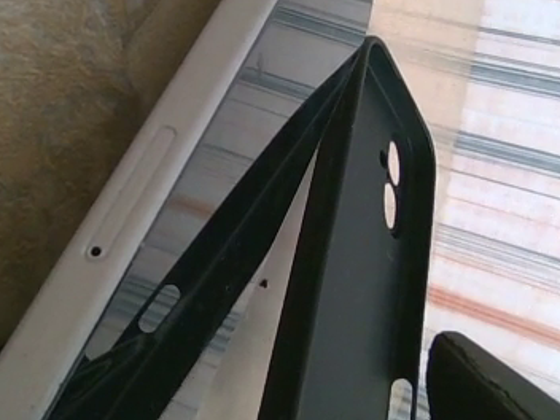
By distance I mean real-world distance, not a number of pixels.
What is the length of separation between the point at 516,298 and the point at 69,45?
2.306ft

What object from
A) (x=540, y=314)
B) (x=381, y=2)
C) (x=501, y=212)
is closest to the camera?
(x=381, y=2)

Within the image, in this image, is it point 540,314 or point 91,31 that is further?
point 540,314

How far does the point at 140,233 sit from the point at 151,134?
0.014 meters

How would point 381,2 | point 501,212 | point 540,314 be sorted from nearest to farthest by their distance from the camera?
point 381,2
point 501,212
point 540,314

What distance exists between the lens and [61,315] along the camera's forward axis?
69 mm

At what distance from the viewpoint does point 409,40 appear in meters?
0.273

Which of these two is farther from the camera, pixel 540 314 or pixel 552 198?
pixel 540 314

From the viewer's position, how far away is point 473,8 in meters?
0.411

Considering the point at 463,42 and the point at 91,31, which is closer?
the point at 91,31

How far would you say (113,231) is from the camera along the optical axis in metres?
0.074

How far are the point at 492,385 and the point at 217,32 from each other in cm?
6.2

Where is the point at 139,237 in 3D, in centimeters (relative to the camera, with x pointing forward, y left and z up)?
(7.4, 1.7, -0.3)

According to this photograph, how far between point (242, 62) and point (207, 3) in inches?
1.16

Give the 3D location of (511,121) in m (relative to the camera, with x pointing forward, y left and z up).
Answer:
(0.529, -0.191, 0.074)

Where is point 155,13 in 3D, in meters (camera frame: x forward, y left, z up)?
(0.096, 0.020, 0.032)

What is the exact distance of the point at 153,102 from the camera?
0.345 ft

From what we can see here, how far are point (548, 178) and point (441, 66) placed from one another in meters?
0.243

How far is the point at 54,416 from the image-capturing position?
0.069 m

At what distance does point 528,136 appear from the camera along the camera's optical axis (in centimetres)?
53.3

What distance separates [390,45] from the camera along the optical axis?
0.242m

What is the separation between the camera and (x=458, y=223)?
65.8cm
